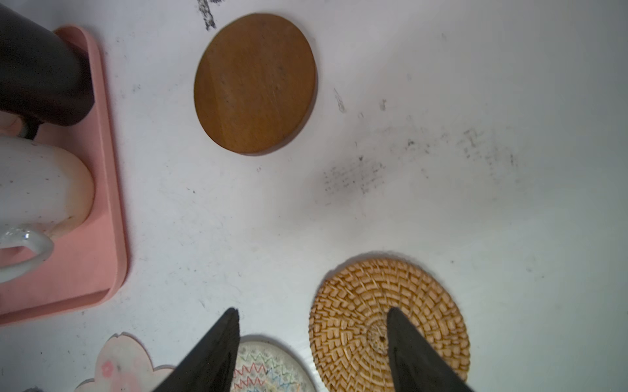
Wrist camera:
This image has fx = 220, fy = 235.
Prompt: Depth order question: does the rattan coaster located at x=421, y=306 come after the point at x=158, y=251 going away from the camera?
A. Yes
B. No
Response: B. No

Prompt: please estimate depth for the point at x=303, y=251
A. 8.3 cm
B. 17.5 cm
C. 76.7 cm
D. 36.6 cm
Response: B. 17.5 cm

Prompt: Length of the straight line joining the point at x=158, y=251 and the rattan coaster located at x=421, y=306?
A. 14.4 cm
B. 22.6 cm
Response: B. 22.6 cm

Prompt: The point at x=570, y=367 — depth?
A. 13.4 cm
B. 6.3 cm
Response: A. 13.4 cm

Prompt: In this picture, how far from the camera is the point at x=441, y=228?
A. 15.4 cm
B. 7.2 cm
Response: A. 15.4 cm

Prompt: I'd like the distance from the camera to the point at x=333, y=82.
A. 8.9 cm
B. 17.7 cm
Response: B. 17.7 cm

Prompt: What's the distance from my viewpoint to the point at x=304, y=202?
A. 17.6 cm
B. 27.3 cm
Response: A. 17.6 cm

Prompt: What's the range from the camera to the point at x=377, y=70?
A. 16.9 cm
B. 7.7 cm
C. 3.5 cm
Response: A. 16.9 cm

